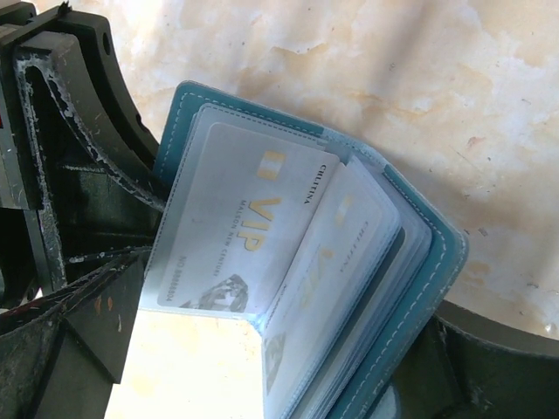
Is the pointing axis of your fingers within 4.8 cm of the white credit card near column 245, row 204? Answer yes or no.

Yes

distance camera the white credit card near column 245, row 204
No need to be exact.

Around 13 cm

